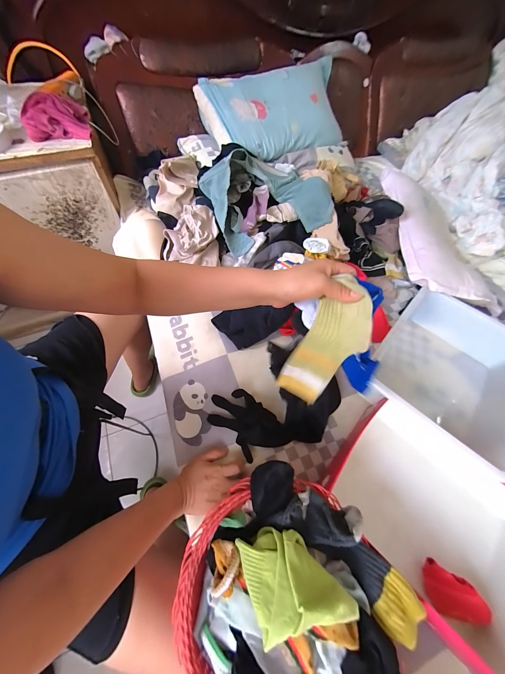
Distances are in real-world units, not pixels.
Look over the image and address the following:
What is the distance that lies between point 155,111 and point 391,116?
3.152 ft

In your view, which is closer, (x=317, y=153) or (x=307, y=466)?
(x=307, y=466)

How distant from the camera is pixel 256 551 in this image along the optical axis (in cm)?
33.8

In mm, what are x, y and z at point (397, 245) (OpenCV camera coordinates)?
(410, -267, 712)

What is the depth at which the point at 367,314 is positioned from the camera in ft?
1.069

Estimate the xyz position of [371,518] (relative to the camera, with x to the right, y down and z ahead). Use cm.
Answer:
(21.8, 33.5, 49.8)

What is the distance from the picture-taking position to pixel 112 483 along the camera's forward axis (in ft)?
1.552

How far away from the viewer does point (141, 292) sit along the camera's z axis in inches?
13.09

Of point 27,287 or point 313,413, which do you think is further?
point 313,413

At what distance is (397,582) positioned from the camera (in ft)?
1.215

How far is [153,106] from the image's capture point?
0.745 meters

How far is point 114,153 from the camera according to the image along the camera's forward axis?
79.1cm

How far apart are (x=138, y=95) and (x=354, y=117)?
862mm

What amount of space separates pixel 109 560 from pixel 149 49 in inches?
47.42

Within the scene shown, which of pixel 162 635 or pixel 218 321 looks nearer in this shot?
pixel 162 635

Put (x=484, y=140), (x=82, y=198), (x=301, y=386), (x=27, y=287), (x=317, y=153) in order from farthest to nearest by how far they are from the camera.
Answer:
(x=484, y=140) > (x=317, y=153) > (x=82, y=198) > (x=301, y=386) > (x=27, y=287)

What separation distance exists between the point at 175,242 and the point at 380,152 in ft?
3.689

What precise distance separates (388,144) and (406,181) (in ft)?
1.681

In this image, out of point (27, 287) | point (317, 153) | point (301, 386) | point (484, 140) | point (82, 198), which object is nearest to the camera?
point (27, 287)

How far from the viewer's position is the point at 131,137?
2.522 ft

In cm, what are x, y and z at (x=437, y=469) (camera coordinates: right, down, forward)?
(37.8, 26.8, 55.0)

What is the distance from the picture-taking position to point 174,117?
0.765m

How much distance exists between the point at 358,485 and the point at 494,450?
0.824ft
